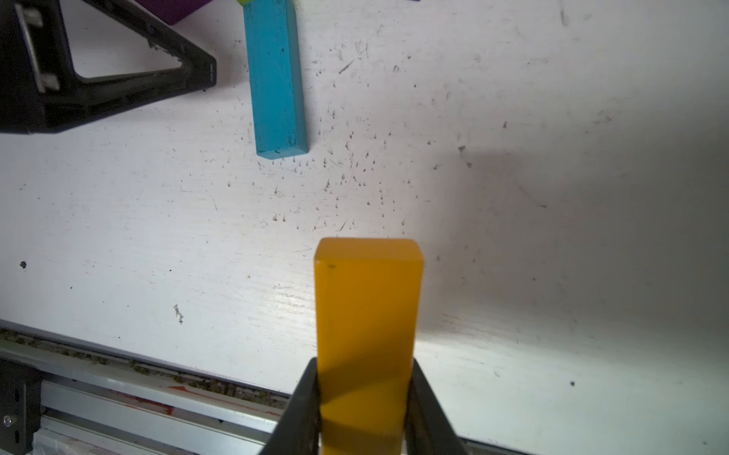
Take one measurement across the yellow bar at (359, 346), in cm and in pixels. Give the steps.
Real size ≈ 2.8 cm
Endpoints: (318, 346), (413, 346)
Apparent size = 413 - 318 = 95 px
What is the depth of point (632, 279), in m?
0.134
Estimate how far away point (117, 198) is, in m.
0.204
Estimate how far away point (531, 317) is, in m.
0.145
